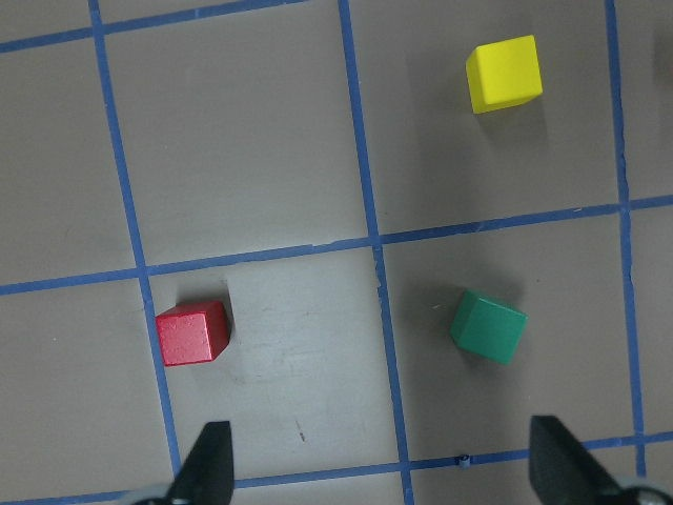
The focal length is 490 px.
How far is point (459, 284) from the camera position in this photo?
0.490m

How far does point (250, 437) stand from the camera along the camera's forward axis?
514 millimetres

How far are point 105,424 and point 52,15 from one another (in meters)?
0.423

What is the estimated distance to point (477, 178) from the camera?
18.88 inches

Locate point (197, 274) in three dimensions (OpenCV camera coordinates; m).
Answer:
(-0.148, 0.023, 0.500)

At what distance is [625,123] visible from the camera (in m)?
0.469

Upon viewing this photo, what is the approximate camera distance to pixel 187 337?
456 millimetres

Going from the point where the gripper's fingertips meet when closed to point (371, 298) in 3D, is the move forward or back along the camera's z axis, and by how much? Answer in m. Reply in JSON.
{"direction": "forward", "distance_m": 0.334}

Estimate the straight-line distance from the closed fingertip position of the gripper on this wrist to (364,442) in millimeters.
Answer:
377

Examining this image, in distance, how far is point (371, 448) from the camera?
0.510 meters

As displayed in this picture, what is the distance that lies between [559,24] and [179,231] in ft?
1.391

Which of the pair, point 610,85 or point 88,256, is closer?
point 610,85

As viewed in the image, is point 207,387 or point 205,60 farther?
point 207,387

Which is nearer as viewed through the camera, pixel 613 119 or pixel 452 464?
pixel 613 119

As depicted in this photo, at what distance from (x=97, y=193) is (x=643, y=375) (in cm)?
58.5

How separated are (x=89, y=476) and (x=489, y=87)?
566mm

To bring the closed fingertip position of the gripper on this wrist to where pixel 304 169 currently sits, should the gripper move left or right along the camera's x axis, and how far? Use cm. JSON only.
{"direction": "left", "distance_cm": 4.9}

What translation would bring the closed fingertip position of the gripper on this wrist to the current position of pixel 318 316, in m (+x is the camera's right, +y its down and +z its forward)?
(-0.036, 0.008, 0.338)

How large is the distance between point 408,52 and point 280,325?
0.300m

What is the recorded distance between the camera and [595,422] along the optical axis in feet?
1.634

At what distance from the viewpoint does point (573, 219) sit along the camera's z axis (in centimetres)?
48.0

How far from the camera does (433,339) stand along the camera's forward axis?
49.6cm

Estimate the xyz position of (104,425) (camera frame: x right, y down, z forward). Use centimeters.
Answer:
(-25.3, 18.6, 51.9)

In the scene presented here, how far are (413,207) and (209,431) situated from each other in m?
0.376

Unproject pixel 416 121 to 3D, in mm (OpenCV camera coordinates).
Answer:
(74, -127, 477)
